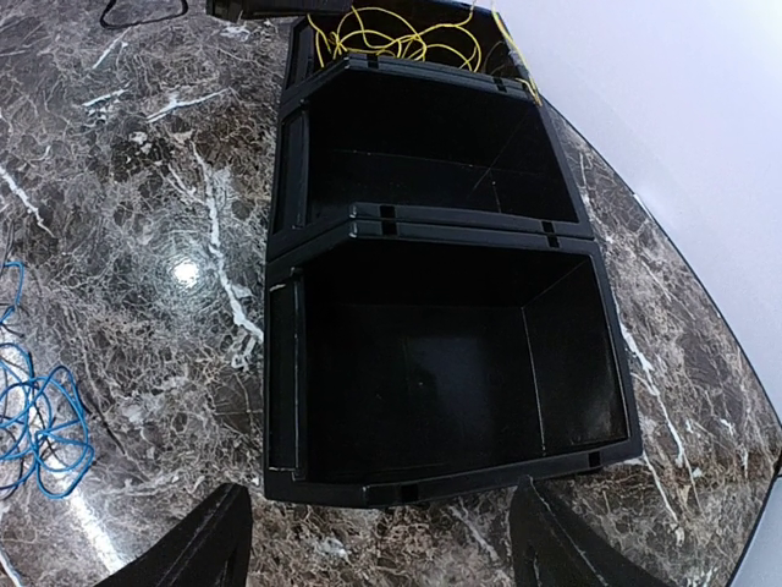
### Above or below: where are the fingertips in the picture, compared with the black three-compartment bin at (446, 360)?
Below.

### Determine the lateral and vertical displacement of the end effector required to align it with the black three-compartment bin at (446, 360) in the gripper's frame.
Right 0.040m and down 0.056m.

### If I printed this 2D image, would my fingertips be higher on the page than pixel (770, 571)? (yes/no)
Yes.

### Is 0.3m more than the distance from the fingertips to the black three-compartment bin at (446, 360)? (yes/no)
Yes.

